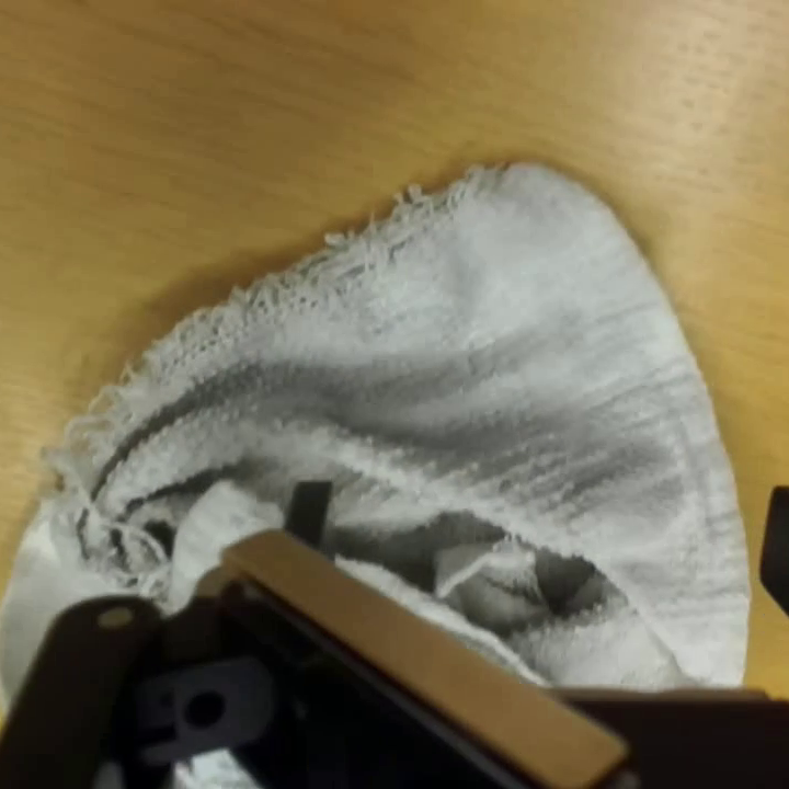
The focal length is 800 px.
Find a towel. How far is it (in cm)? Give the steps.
Pixel: (453, 370)
Edge pixels: (65, 435), (714, 425)
Size in pixels = √((714 − 65)² + (435 − 425)²) = 649 px
Physical size ≈ 16.6 cm
Depth = focal length × physical size / size in pixels = 800 × 16.6 / 649 = 20.5 cm
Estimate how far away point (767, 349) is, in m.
0.217
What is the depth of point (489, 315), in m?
0.208
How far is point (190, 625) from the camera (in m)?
0.110
